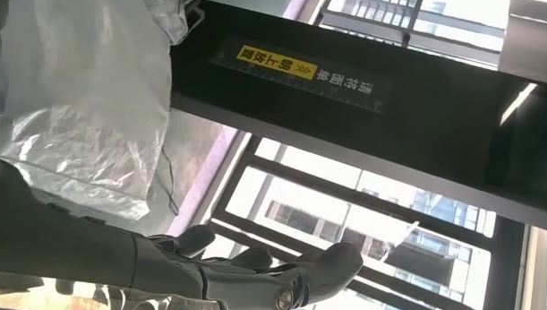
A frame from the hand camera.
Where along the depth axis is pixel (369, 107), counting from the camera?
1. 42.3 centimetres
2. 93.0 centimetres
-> 1
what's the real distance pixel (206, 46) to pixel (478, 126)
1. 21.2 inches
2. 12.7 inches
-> 2
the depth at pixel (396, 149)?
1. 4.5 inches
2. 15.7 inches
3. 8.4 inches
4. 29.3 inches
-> 2
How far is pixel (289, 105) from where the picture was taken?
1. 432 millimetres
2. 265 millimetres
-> 1
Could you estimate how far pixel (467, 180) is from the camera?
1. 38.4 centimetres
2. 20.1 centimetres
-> 1
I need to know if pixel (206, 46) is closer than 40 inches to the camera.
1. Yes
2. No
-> 1
